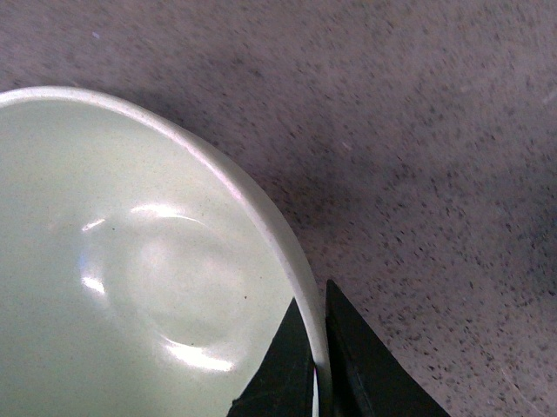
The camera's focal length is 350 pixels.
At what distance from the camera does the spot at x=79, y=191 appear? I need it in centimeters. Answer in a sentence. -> From the lens, the spot at x=79, y=191 is about 13.3 centimeters away.
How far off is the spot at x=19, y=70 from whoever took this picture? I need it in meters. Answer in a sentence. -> The distance between the lens and the spot at x=19, y=70 is 0.260 meters.
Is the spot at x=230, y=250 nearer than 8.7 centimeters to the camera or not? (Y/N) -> N
